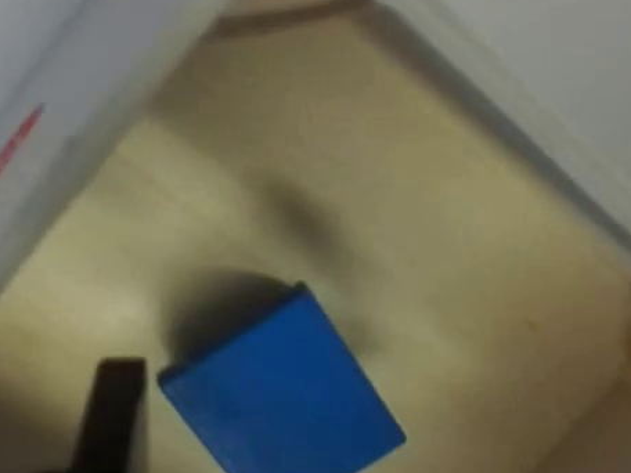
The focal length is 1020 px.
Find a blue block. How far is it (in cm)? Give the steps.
Location: (287, 407)
Edges: (212, 456), (356, 361)
Size in pixels = sqrt((356 - 212)**2 + (456 - 361)**2) = 173 px
True size ~ 3.0 cm
Distance = focal length * true size / size in pixels = 1020 * 3.0 / 173 = 17.7 cm
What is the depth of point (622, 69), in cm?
18.2
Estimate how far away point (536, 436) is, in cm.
20.7
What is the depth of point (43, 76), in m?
0.16
